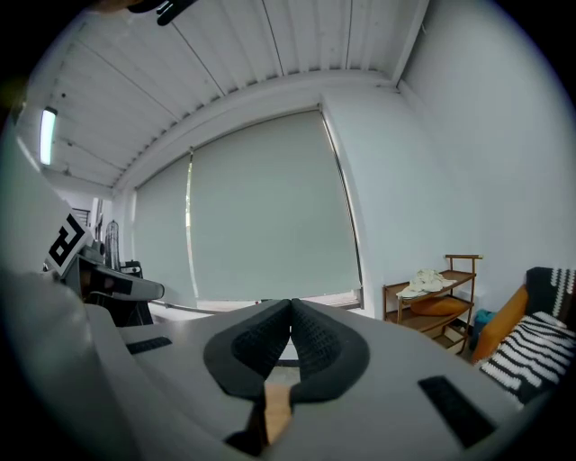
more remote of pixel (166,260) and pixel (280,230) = pixel (166,260)
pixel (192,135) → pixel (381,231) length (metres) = 2.61
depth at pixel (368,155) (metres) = 1.03
